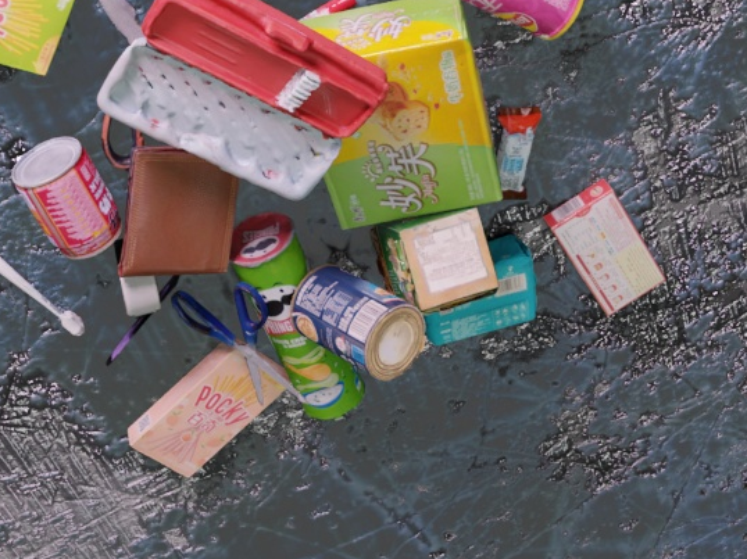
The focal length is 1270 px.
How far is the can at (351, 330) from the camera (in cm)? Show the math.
Edges: (299, 284), (417, 355)
True size parallel to the image plane ≈ 12.8 cm
Size in pixels = sqrt((417 - 299)^2 + (355 - 284)^2) = 138 px
Distance = focal length * true size / size in pixels = 1270 * 12.8 / 138 = 117.8 cm
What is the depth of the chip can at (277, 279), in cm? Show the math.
Edges: (247, 217), (338, 418)
True size parallel to the image plane ≈ 22.0 cm
Size in pixels = sqrt((338 - 247)^2 + (418 - 217)^2) = 221 px
Distance = focal length * true size / size in pixels = 1270 * 22.0 / 221 = 126.4 cm
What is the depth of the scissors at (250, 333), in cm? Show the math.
Edges: (171, 296), (303, 397)
True size parallel to the image plane ≈ 16.2 cm
Size in pixels = sqrt((303 - 171)^2 + (397 - 296)^2) = 166 px
Distance = focal length * true size / size in pixels = 1270 * 16.2 / 166 = 123.9 cm
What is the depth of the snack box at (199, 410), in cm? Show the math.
Edges: (152, 458), (265, 356)
True size parallel to the image plane ≈ 15.8 cm
Size in pixels = sqrt((265 - 152)^2 + (458 - 356)^2) = 152 px
Distance = focal length * true size / size in pixels = 1270 * 15.8 / 152 = 132.0 cm
